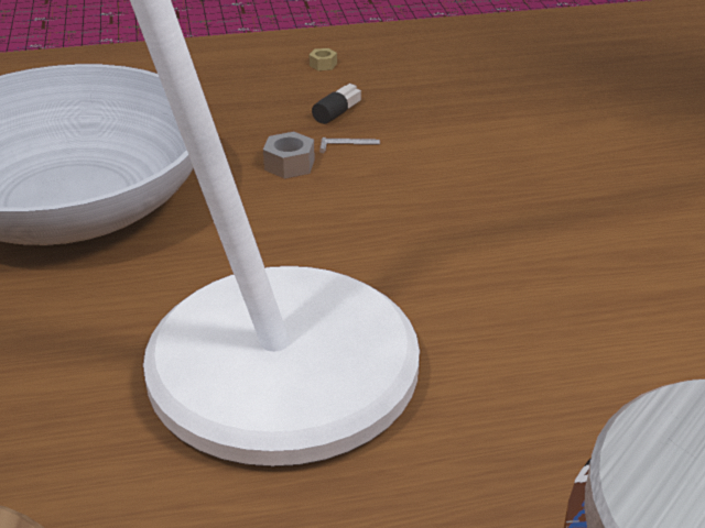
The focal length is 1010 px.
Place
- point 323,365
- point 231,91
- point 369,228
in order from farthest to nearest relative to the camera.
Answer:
point 231,91 > point 369,228 > point 323,365

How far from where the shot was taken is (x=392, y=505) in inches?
14.59

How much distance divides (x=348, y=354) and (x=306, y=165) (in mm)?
174

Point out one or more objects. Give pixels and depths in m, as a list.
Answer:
- nut (289, 155): 0.550 m
- plug (335, 103): 0.603 m
- hex key (346, 141): 0.585 m
- bowl (46, 154): 0.567 m

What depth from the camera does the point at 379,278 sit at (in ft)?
1.58

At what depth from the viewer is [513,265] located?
1.608ft

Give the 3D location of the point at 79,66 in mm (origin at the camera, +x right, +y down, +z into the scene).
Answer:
(-154, -112, 572)

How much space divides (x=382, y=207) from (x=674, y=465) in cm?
30.3

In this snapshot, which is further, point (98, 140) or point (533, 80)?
point (533, 80)

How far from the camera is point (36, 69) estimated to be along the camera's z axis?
569 millimetres

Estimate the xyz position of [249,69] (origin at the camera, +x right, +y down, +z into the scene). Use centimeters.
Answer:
(-6.8, -12.9, 66.9)

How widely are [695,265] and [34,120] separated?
0.36 meters

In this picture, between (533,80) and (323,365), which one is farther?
(533,80)

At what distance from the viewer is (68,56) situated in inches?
27.03

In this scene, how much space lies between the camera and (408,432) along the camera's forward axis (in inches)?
15.75

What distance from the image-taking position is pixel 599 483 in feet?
0.80

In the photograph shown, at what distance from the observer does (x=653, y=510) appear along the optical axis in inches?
9.28

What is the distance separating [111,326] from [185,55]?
0.547 feet
